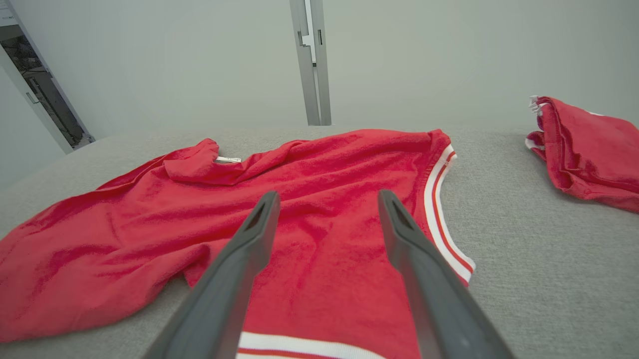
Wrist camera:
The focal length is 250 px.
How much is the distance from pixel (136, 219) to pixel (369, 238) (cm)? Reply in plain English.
Around 24.6 cm, point to point.
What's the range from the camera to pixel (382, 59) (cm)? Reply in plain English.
63.1 cm, roughly.
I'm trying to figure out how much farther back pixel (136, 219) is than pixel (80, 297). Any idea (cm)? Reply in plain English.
Roughly 7.9 cm farther from the camera.
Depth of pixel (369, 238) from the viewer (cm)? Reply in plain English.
The camera is 20.1 cm from pixel (369, 238).
